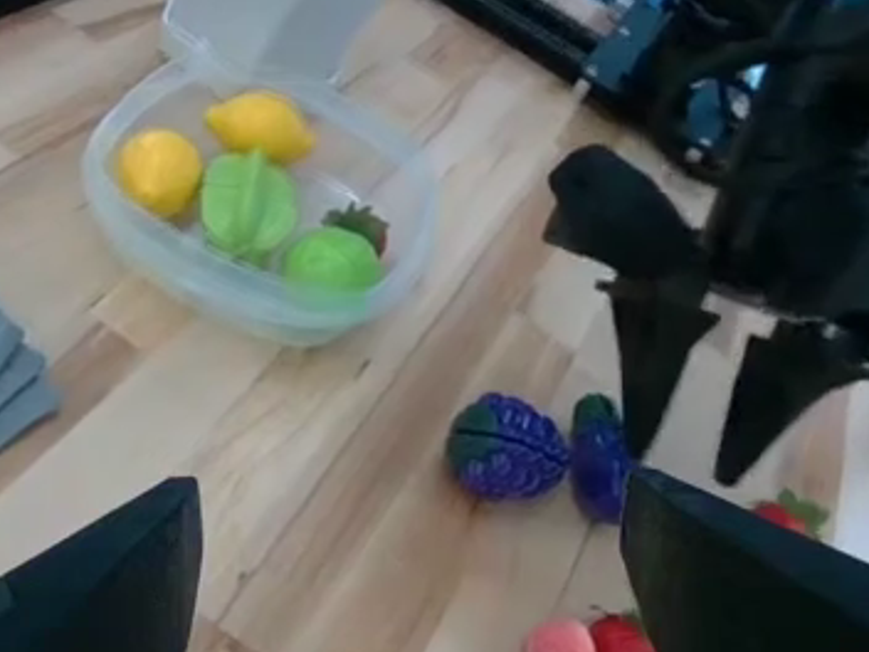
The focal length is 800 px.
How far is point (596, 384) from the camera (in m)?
0.464
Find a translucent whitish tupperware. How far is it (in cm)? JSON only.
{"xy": [366, 166], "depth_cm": 51.6}
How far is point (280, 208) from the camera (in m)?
0.401
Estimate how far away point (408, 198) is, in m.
0.512
